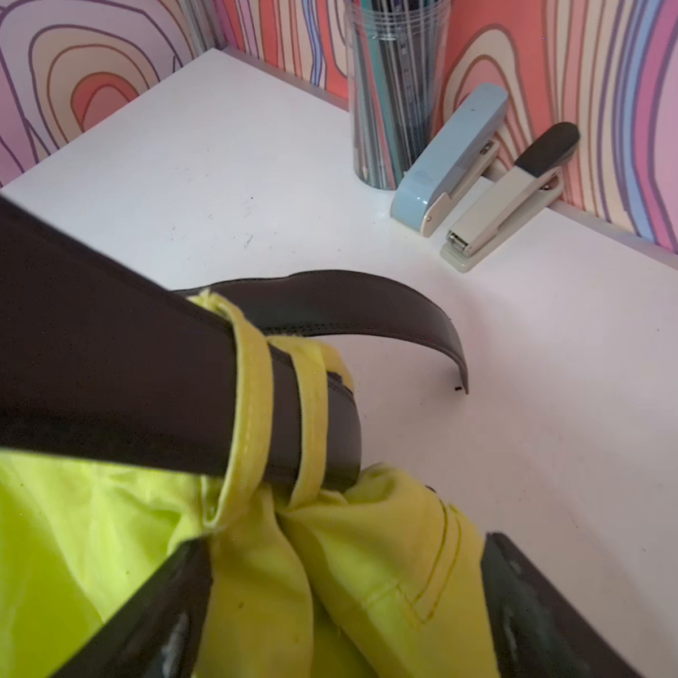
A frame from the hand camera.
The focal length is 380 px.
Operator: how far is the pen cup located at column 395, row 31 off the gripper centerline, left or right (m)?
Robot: 0.032 metres to the right, roughly.
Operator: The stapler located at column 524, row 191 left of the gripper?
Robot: nope
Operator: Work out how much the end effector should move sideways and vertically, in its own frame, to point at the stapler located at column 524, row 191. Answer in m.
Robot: Go 0.154 metres to the right and 0.046 metres up.
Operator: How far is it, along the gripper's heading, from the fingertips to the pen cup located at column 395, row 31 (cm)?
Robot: Approximately 29.3 centimetres.
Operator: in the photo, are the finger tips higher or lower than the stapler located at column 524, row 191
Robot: In the photo, the finger tips appear lower than the stapler located at column 524, row 191.
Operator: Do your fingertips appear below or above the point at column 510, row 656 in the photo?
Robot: In the photo, the fingertips are above the point at column 510, row 656.
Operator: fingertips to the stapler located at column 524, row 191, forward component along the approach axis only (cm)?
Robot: Approx. 29.8 centimetres.
